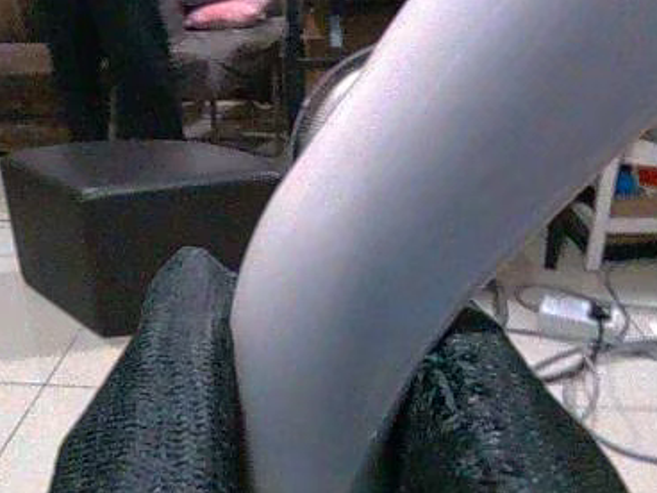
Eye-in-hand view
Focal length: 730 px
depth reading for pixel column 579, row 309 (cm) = 129
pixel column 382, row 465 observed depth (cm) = 8
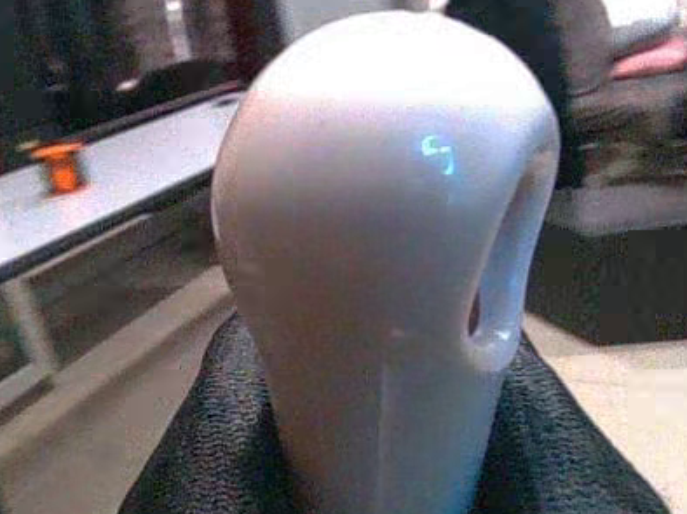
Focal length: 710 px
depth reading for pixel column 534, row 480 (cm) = 7
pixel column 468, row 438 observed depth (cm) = 6
